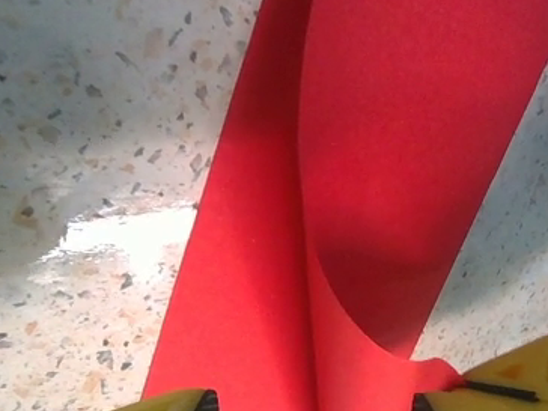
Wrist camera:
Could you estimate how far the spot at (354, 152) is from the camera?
14.2 cm.
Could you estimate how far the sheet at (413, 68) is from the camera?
14.2 cm.
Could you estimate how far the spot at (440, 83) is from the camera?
15.0 cm.
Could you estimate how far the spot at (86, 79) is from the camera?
9.9 cm.
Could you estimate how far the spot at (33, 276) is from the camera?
10.8 cm.
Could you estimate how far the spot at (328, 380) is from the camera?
15.9 cm.
